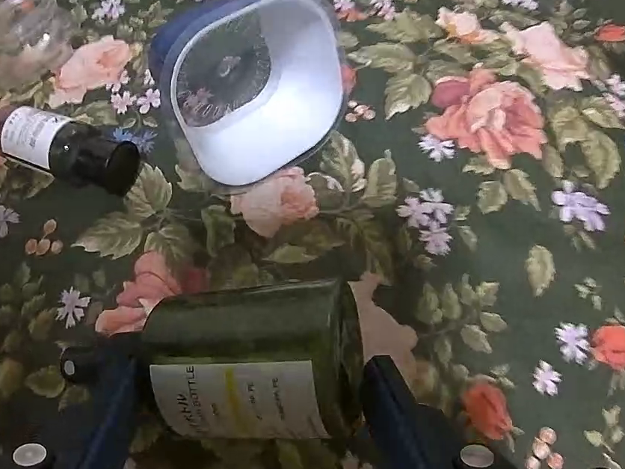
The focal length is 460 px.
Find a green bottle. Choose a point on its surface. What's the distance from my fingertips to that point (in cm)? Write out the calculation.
Where the fingertips would meet: at (251, 378), depth ≈ 12.9 cm
Green bottle: at (259, 363), depth ≈ 10.0 cm
Forward = object depth - fingertip depth = 10.0 - 12.9 = -2.9 cm
Right of the fingertips ≈ 0.1 cm
Down from the fingertips ≈ -1.2 cm
Total distance = √(forward² + right² + down²) = √((-2.9)² + 0.1² + (-1.2)²) = 3.1 cm
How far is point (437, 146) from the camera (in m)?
0.174
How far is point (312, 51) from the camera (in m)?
0.160
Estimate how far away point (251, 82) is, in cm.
17.8
